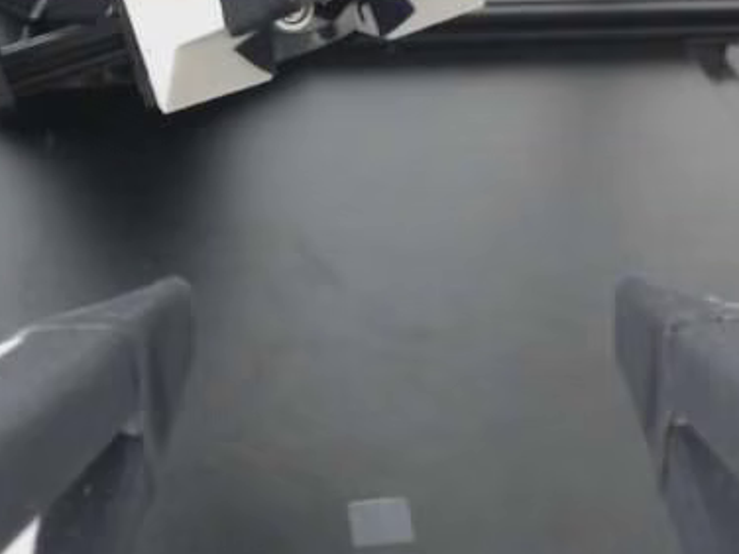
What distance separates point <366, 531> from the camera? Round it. 37 cm
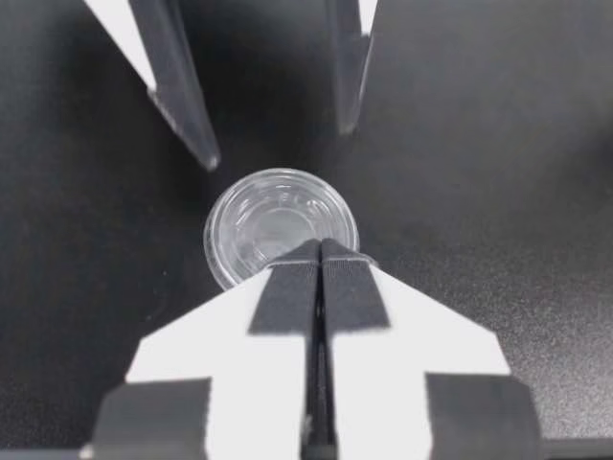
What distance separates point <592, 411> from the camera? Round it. 21 cm
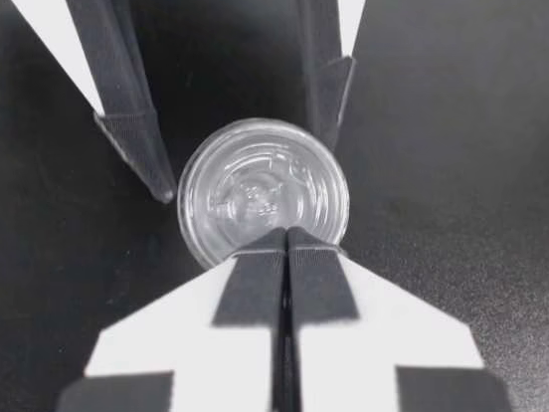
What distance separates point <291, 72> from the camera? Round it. 22 cm
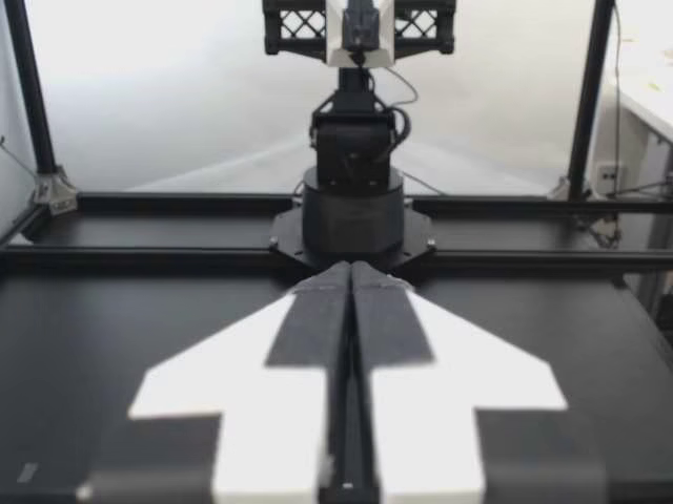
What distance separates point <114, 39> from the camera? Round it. 90 cm
